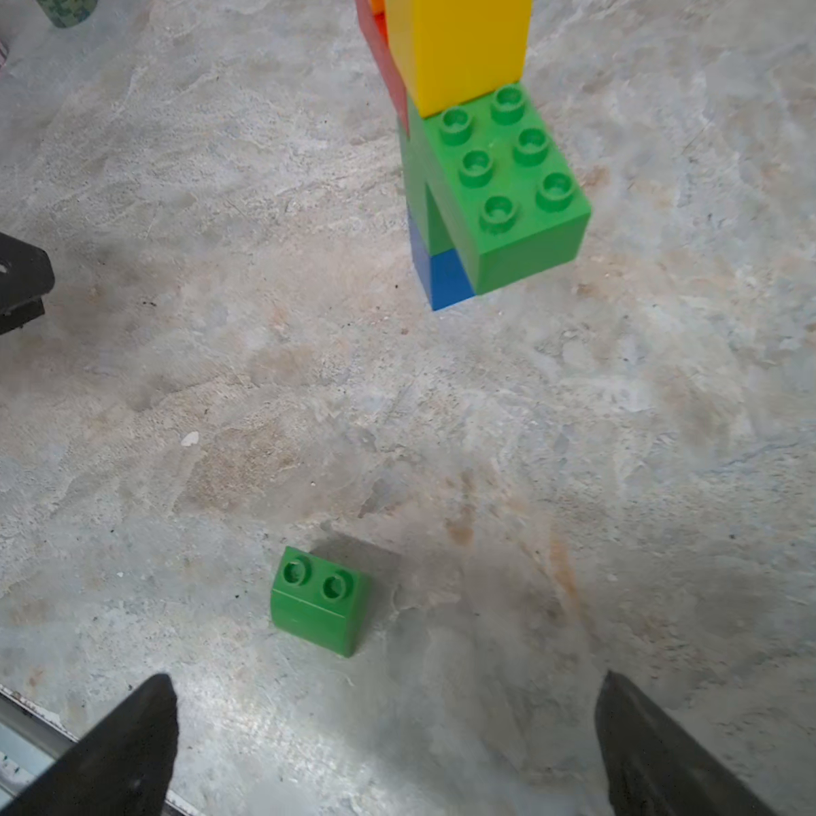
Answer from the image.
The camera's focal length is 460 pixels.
Query: If a robot used the small green brick @ (321, 593)'s position as its estimate of where the yellow brick @ (457, 43) is, which way would that estimate be off in the image, left or right?
Result: left
Query: Were the wrist camera rolled upside down about its lens axis, would the yellow brick @ (457, 43) show up to the right or left of the small green brick @ (321, 593)?
Result: left
Query: If a level laser beam moves downward across the image from its top, which of the small green brick @ (321, 593) or the yellow brick @ (457, 43) does it cross first?
Result: the yellow brick
